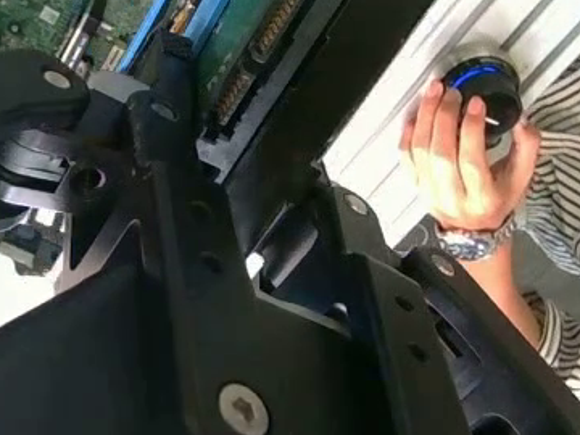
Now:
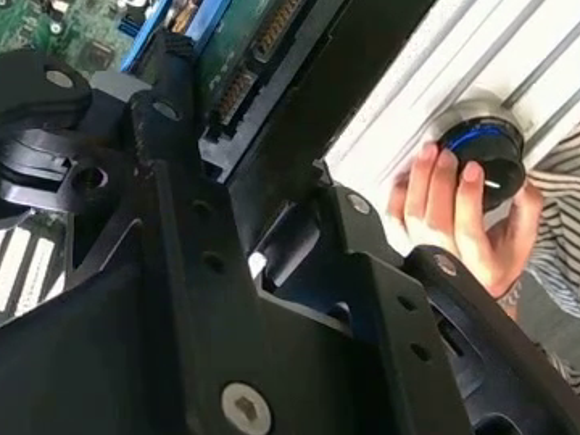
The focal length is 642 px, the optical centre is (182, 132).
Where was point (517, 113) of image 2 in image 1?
[514, 55]
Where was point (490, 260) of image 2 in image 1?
[491, 188]
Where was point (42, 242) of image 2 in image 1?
hidden
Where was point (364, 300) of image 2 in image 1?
on the gripper
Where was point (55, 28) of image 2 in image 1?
out of view
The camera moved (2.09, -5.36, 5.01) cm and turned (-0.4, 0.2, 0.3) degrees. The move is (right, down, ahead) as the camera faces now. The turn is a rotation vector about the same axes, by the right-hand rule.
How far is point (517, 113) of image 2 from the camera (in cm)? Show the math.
Match in image 1: (514, 55)
Lens distortion: small
Without the rotation = (514, 55) rotated by (0.4, -0.2, -0.3) degrees = (511, 49)
Parallax in y = 49 - 113 = -64 px
Pixels from centre = 49 - 132 = -83 px
Depth = (focal length · move down - pixels from centre · move ahead) / parallax = (642 · (-5.36) - (-83) · 5.01) / (-64) = (-3441.12 - (-415.83)) / (-64) = -3025.29 / (-64) = 47.3 cm
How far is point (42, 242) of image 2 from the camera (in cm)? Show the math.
Match in image 1: hidden, so can't triangulate
Depth by eye ≈ 50.8 cm
